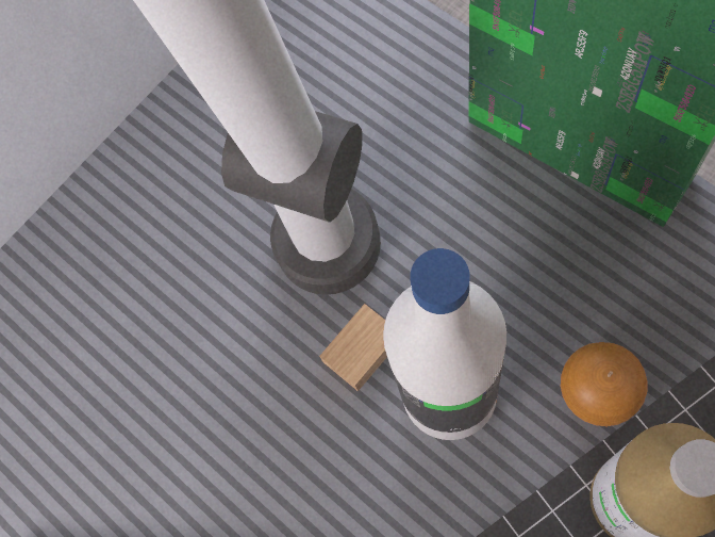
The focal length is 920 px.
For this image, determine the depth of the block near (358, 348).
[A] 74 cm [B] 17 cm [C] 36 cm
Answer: A
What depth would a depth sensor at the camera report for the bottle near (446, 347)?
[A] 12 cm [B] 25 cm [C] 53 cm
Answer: C
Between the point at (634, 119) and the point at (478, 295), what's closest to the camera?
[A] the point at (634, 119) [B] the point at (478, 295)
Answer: B
